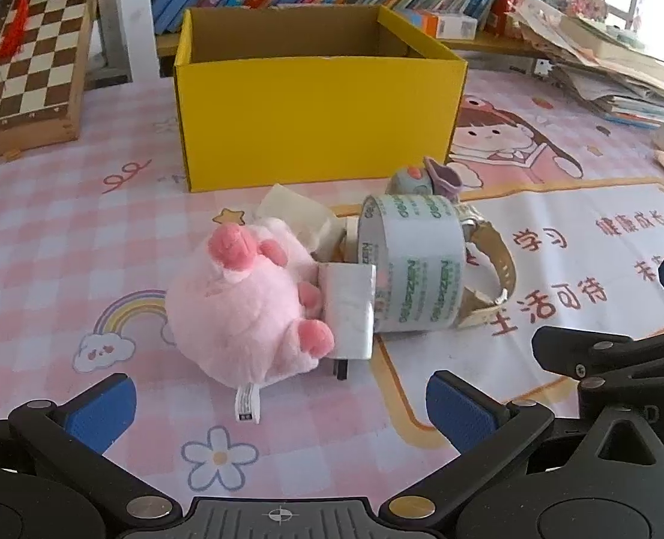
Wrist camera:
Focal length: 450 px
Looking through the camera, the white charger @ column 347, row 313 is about 234mm away.
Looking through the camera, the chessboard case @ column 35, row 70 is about 401mm away.
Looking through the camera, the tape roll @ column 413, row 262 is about 232mm away.
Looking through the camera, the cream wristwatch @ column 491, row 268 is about 339mm away.
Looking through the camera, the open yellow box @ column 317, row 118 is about 346mm away.
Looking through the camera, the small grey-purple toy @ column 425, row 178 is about 345mm away.
